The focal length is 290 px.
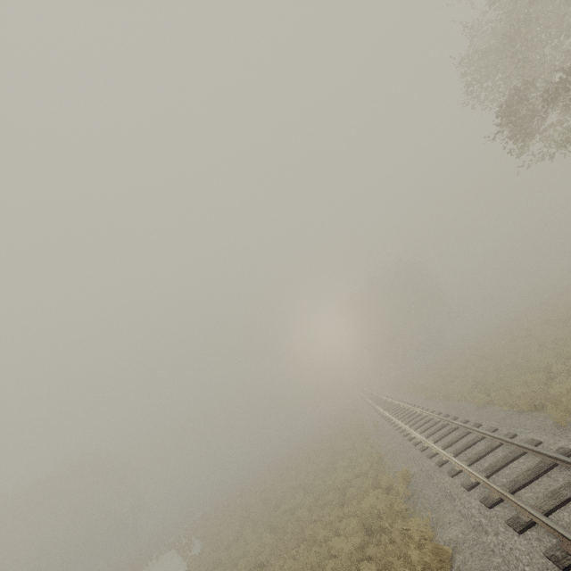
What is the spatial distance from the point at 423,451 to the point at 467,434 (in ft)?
6.92

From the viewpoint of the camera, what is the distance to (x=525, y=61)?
38.4 ft

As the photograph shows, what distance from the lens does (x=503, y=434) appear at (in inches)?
375

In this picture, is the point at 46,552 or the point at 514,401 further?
the point at 46,552

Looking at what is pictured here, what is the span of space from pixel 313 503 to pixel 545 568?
13.5 metres

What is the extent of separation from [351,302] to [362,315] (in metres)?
3.47

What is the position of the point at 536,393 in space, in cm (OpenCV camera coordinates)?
(1010, 436, 1148)

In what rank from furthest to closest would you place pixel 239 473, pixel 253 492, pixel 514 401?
1. pixel 239 473
2. pixel 253 492
3. pixel 514 401

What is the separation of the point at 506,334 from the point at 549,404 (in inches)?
806

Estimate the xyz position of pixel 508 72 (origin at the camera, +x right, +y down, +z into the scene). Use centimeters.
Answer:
(1132, -1082, 1452)

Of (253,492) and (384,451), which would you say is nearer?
(384,451)

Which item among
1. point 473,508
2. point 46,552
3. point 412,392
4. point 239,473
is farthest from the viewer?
point 239,473

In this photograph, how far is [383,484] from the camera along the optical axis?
12.2 m

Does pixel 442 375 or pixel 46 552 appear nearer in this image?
pixel 442 375

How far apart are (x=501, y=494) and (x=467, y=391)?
12.9m

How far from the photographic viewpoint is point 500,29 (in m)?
14.1

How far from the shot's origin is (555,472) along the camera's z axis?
6.64m

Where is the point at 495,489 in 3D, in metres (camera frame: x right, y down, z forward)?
(5.13, 4.98, 6.97)
